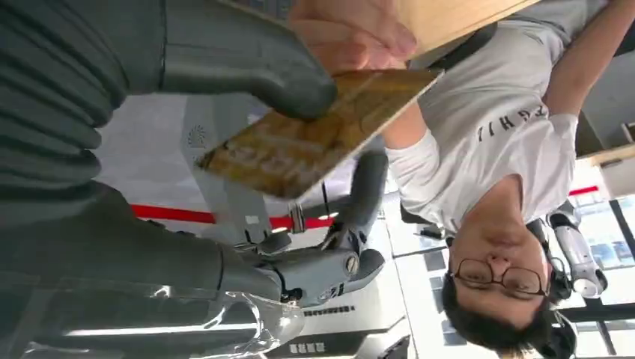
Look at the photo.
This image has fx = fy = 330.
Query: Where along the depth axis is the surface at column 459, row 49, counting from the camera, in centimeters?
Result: 71.4 cm
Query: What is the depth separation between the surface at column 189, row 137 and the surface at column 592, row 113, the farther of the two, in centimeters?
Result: 104.6 cm
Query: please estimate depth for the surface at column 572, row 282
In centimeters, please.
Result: 134.5 cm
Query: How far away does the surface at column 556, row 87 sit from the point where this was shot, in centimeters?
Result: 79.7 cm
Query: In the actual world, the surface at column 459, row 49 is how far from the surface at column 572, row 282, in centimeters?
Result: 121.7 cm
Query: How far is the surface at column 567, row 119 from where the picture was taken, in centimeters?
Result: 77.6 cm
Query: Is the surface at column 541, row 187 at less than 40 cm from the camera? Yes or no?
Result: no
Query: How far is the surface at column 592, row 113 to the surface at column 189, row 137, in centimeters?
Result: 273.6 cm
